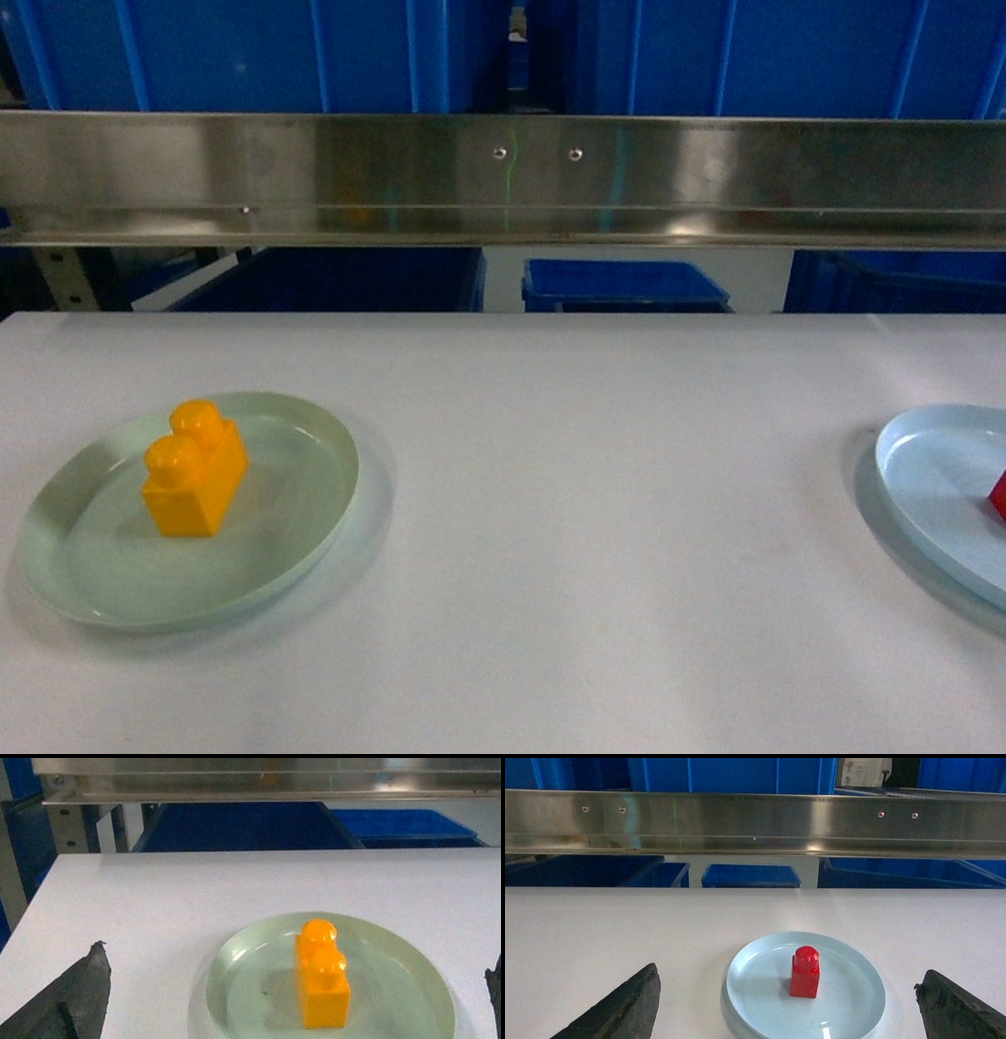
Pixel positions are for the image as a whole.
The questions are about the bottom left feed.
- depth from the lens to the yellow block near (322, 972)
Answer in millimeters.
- about 310mm
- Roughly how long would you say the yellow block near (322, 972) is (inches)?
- about 3.0in
